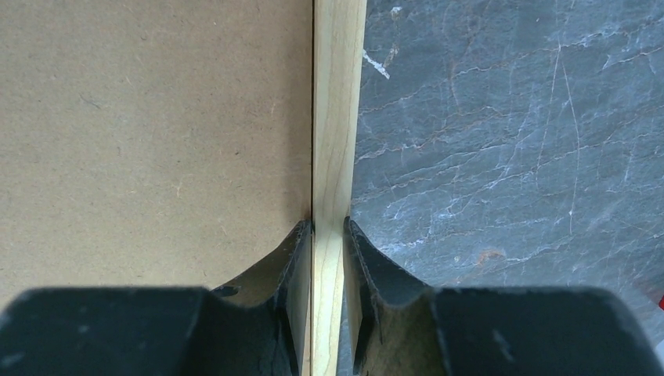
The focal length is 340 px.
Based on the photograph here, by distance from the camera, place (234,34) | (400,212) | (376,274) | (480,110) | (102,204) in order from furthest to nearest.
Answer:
(400,212) → (480,110) → (102,204) → (234,34) → (376,274)

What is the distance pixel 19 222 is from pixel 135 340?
139mm

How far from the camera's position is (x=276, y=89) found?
119 mm

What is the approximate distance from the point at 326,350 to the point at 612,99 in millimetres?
203

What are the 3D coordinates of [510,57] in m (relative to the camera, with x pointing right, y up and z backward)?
(0.075, 0.055, -0.139)

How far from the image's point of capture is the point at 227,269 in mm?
161

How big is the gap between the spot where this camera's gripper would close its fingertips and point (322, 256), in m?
0.023

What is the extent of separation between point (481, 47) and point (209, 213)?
13.0 centimetres

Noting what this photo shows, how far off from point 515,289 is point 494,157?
0.490 feet

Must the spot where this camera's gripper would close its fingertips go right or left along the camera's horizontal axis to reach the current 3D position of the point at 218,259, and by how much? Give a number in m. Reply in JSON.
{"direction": "left", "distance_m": 0.050}

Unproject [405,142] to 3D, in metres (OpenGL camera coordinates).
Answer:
(0.034, 0.021, -0.152)

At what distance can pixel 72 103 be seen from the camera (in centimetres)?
10.9

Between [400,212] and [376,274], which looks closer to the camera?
[376,274]

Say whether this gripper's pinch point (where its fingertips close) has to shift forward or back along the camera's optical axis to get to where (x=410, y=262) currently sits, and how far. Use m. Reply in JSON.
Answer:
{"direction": "forward", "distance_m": 0.048}

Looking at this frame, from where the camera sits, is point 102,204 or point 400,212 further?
point 400,212

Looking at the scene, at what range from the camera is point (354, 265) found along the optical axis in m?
0.096

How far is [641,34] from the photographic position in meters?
0.146

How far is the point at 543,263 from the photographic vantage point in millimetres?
225

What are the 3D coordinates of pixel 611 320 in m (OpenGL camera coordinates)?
(0.026, -0.012, -0.032)

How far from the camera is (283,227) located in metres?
0.154

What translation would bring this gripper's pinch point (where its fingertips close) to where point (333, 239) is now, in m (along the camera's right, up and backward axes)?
(0.003, -0.007, -0.012)

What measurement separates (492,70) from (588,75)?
0.050 meters

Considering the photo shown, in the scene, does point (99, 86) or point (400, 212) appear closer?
point (99, 86)

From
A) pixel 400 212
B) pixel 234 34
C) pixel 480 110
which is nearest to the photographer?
pixel 234 34

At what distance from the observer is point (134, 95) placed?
0.111 meters

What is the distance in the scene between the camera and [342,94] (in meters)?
0.124

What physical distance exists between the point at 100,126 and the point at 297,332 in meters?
0.095
